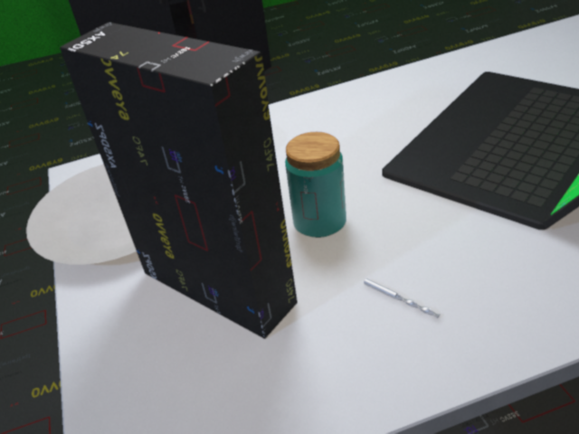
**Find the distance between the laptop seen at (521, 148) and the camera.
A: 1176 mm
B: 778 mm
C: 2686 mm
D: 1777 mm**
B: 778 mm

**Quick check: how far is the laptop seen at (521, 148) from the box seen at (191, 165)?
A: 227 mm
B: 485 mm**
B: 485 mm

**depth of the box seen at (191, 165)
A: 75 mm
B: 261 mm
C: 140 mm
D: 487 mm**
D: 487 mm

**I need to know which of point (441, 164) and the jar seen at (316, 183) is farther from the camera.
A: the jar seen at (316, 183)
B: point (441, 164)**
B: point (441, 164)

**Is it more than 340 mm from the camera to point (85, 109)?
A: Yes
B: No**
A: Yes

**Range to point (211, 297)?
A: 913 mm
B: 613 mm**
B: 613 mm

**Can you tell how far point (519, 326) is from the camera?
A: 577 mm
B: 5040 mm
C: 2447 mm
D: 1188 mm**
A: 577 mm

